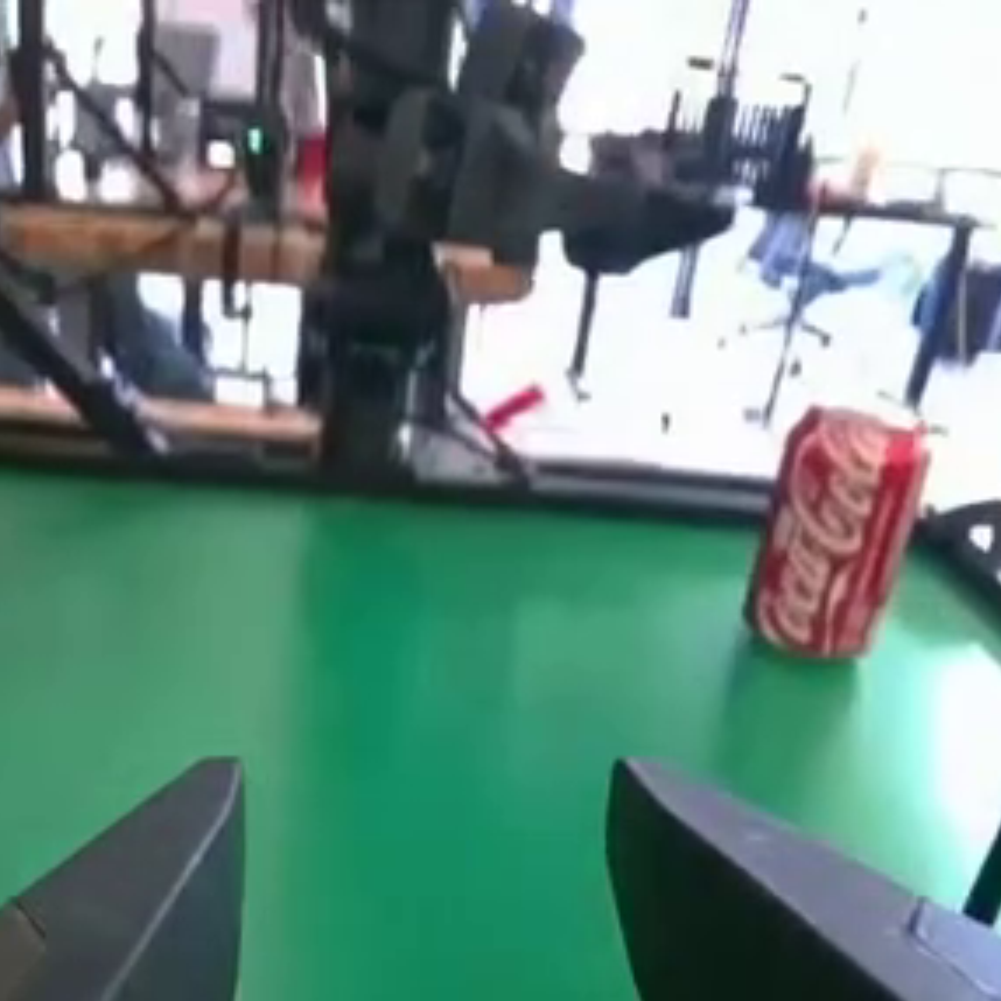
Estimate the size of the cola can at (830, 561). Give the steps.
True span ~ 11.9 cm
Opposite edges: (806, 657), (867, 416)
Span in pixels = sqrt((867 - 806)**2 + (657 - 416)**2) = 249 px
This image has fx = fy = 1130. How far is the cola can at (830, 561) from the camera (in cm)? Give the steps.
Distance from the camera = focal length * true span / span in pixels = 1130 * 11.9 / 249 = 54.0 cm
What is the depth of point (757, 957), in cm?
7.6
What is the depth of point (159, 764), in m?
0.439
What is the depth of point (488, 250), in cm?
49.7
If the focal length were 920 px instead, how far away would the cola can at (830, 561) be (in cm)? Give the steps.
Distance from the camera = focal length * true span / span in pixels = 920 * 11.9 / 249 = 44.0 cm
